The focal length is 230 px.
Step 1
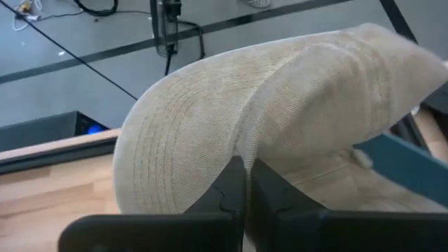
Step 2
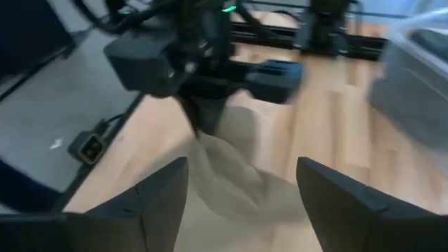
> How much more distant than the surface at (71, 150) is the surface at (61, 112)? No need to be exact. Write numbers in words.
one hundred fifty-one centimetres
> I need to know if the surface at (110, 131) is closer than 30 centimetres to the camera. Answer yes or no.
no
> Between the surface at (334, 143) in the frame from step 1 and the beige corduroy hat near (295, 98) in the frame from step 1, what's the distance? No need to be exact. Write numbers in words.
four centimetres
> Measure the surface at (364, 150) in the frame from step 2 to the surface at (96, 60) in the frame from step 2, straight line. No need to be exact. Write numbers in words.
two hundred fifty-five centimetres
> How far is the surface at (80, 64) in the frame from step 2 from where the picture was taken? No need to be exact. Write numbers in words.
two hundred twenty-nine centimetres
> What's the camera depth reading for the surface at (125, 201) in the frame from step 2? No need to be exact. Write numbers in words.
six centimetres
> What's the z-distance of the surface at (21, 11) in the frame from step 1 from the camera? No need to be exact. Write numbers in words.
one hundred ninety-four centimetres
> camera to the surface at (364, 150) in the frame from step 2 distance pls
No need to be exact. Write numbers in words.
forty-one centimetres
